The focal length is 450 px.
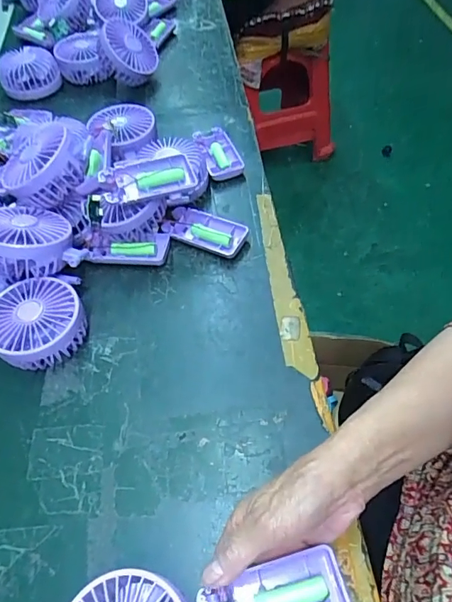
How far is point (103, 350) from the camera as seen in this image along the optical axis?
44.5cm

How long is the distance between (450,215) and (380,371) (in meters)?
1.075

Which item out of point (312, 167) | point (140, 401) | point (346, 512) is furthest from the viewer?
point (312, 167)

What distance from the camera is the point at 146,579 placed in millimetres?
282

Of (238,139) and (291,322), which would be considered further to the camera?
(238,139)

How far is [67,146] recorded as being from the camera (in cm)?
46.7

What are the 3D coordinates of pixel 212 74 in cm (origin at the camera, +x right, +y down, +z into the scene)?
(-2.1, -35.7, 74.5)

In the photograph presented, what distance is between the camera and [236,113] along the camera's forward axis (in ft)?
2.235

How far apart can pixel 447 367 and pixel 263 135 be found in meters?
1.539

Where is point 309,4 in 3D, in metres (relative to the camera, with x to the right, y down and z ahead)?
(0.252, -0.891, 1.422)

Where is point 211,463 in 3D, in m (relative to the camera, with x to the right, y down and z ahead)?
(-0.012, 0.134, 0.367)

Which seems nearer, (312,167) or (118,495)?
(118,495)

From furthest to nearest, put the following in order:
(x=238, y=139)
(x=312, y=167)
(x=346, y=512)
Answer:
1. (x=312, y=167)
2. (x=238, y=139)
3. (x=346, y=512)

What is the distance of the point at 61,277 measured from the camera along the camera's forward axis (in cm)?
46.8

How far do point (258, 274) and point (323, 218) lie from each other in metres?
1.339

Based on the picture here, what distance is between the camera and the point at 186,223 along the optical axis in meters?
0.524

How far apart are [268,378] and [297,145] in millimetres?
1549

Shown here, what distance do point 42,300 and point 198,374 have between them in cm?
16.2

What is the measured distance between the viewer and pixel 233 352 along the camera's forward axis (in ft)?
1.405

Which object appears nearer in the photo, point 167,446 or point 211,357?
point 167,446

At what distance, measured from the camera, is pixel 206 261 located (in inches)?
19.76

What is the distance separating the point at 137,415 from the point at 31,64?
1.947ft

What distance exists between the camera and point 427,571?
1.082 ft
